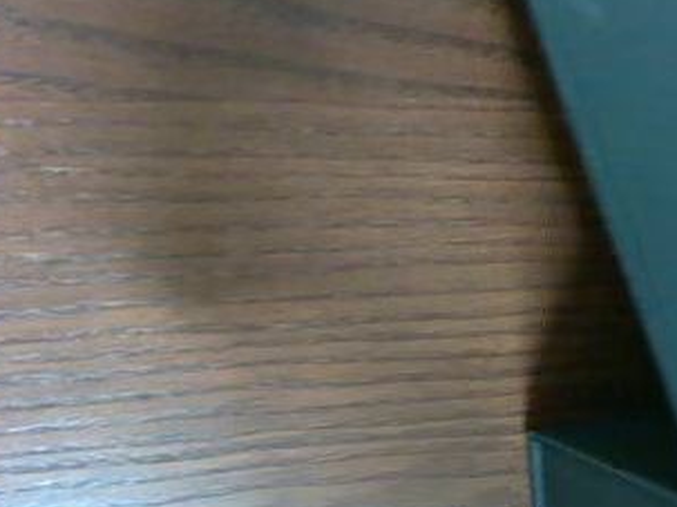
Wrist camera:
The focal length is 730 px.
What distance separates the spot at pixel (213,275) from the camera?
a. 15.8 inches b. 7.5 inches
b. 7.5 inches
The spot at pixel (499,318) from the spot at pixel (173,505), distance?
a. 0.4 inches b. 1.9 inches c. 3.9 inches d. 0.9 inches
c. 3.9 inches
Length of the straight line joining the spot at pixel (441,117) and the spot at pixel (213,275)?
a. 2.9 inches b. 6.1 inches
a. 2.9 inches
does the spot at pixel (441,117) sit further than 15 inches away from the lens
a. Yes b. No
b. No
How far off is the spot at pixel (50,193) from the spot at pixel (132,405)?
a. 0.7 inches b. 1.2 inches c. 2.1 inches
c. 2.1 inches
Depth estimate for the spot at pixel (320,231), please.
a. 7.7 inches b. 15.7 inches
a. 7.7 inches
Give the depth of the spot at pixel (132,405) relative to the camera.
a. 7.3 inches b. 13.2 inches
a. 7.3 inches
